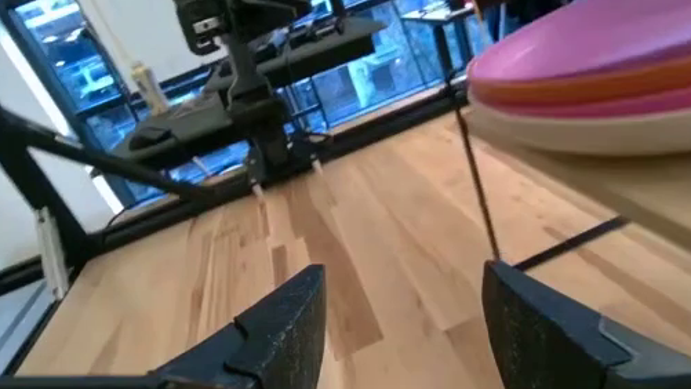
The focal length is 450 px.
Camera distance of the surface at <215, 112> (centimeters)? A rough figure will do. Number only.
118
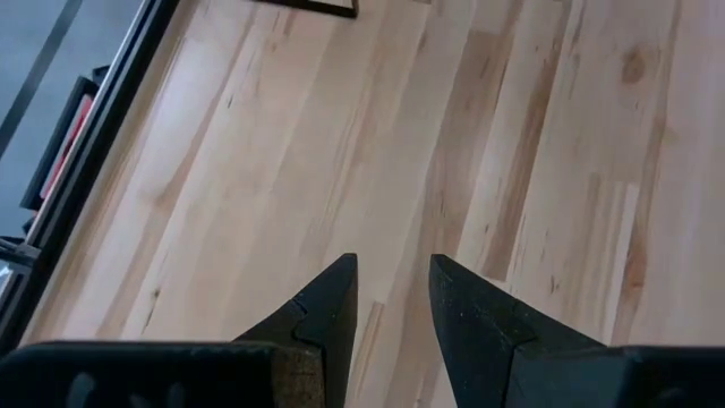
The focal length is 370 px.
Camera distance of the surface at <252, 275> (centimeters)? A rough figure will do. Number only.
33
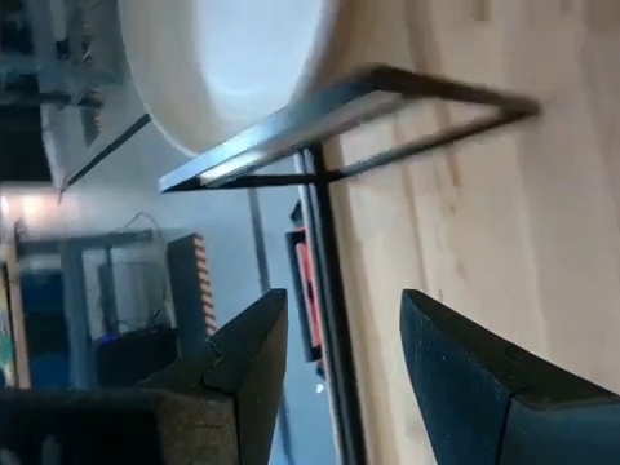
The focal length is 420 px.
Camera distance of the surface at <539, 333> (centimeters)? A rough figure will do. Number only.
29
